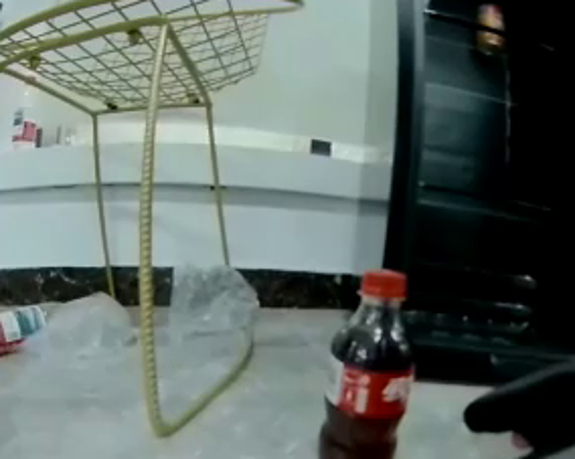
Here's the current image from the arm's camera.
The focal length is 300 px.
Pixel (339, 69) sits 96 centimeters from the camera.
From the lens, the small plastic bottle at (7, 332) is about 32 centimeters away.
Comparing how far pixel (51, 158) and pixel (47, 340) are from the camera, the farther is pixel (51, 158).
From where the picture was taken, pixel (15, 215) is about 60 centimeters away.
